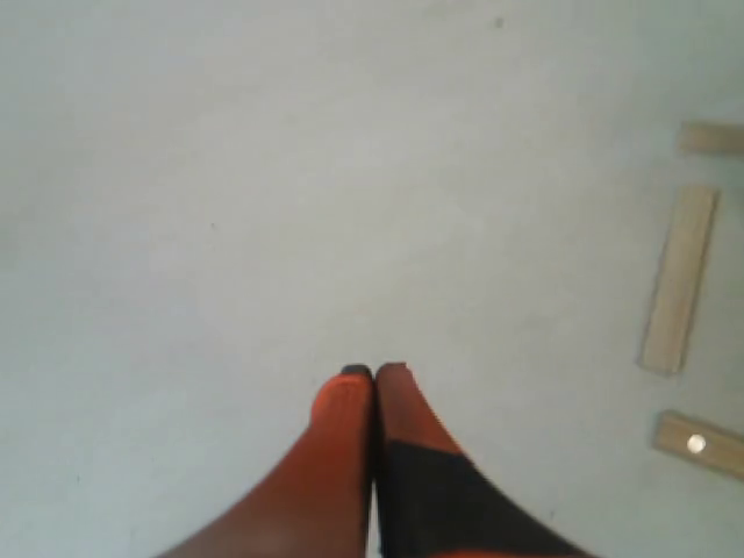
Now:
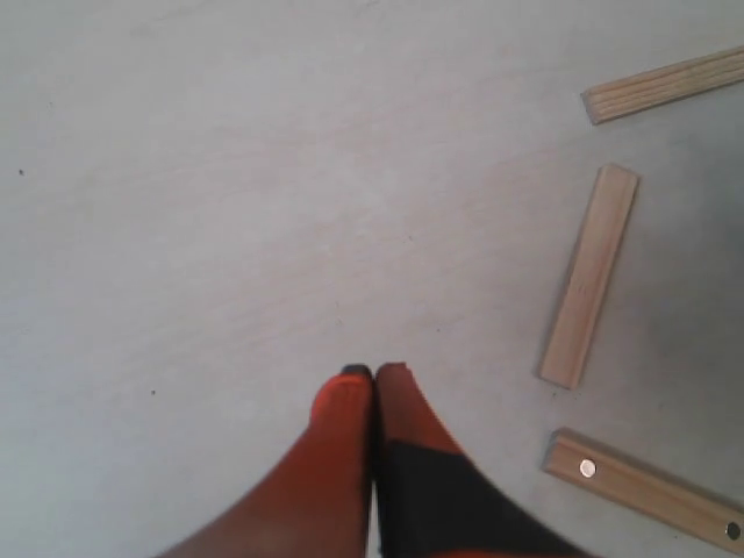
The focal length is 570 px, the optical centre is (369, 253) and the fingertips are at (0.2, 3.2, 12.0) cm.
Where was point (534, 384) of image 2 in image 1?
[637, 371]
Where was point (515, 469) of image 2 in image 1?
[627, 445]
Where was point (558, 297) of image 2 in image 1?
[653, 296]
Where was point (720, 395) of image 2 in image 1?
out of view
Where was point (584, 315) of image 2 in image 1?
[678, 310]
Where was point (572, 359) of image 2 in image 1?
[671, 349]
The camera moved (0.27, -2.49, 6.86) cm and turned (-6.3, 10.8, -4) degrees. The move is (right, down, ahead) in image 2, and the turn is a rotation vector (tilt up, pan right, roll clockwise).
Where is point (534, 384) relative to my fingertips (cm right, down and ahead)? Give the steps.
In image 1: (637, 371)
Lens distortion: small
With the camera's turn undone = (637, 371) rotated by (6.3, -10.8, 4) degrees = (506, 315)
Shift in y = 315 - 384 = -69 px
Pixels from centre = 315 - 253 = 62 px
Depth = (focal length * move down - pixels from centre * move ahead) / shift = (570 * (-2.49) - 62 * 6.86) / (-69) = (-1419.3 - 425.32) / (-69) = -1844.62 / (-69) = 26.7 cm
Right of the camera = (x - centre x) * depth / focal length = (534 - 369) * 26.7 / 570 = 7.7 cm
Down from the camera = (y - centre y) * depth / focal length = (384 - 253) * 26.7 / 570 = 6.1 cm
From the fingertips = (right, down, depth) - fingertips = (7.7, 6.1, 26.7) - (0.2, 3.2, 12.0) = (7.5, 2.9, 14.7) cm
Is that point where the fingertips would close? no
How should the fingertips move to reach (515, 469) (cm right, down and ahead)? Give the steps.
In image 1: (627, 445)
Lens distortion: small
With the camera's turn undone = (627, 445) rotated by (6.3, -10.8, 4) degrees = (490, 380)
Shift in y = 380 - 469 = -89 px
Pixels from centre = 380 - 253 = 127 px
Depth = (focal length * move down - pixels from centre * move ahead) / shift = (570 * (-2.49) - 127 * 6.86) / (-89) = (-1419.3 - 871.22) / (-89) = -2290.52 / (-89) = 25.7 cm
Right of the camera ~ 6.5 cm
Down from the camera ~ 9.6 cm
From the fingertips = (right, down, depth) - fingertips = (6.5, 9.6, 25.7) - (0.2, 3.2, 12.0) = (6.3, 6.4, 13.7) cm
Is that point where the fingertips would close? no
